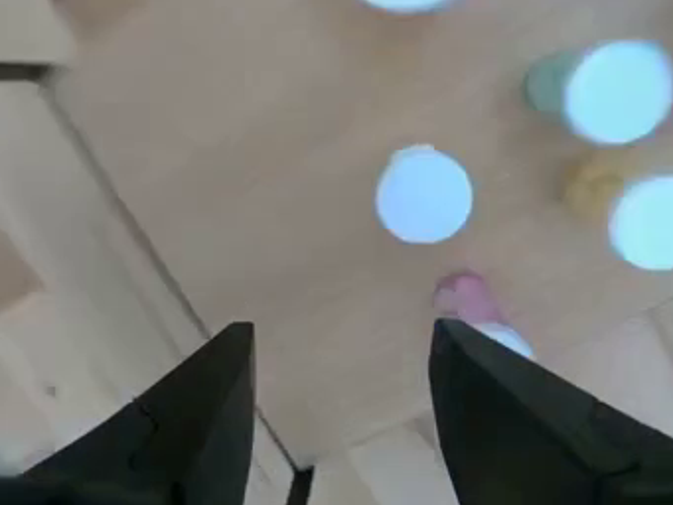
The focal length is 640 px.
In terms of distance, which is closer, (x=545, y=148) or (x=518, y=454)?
(x=518, y=454)

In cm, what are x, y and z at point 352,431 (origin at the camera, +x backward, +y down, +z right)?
(-27.3, 7.6, 0.6)

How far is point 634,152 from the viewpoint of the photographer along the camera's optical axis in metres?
0.23

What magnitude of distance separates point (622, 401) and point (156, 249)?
225mm

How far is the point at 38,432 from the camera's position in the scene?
0.34 meters

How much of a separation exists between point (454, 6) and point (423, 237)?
0.09 metres

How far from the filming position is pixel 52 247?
0.30 metres

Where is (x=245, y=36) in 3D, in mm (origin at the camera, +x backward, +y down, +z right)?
(-227, -78, -33)

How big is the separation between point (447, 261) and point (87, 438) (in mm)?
196

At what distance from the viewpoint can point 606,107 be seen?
168mm

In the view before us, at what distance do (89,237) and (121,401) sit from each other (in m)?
0.09

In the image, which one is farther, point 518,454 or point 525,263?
point 525,263

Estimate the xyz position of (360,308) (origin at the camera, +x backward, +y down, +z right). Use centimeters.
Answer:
(-25.6, 2.2, 0.9)

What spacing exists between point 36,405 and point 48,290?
0.226ft

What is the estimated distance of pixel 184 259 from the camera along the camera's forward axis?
0.833 feet

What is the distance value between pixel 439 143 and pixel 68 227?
18.2 cm

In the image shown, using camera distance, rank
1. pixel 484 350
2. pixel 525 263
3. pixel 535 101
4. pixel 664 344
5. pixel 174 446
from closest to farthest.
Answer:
pixel 174 446
pixel 484 350
pixel 535 101
pixel 525 263
pixel 664 344

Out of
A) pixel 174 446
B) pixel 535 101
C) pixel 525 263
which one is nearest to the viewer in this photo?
pixel 174 446

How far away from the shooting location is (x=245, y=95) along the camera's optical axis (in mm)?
233

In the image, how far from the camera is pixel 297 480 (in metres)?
0.27

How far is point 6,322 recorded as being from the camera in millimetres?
318

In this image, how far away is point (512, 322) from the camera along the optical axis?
0.25 m

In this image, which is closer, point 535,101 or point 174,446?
point 174,446
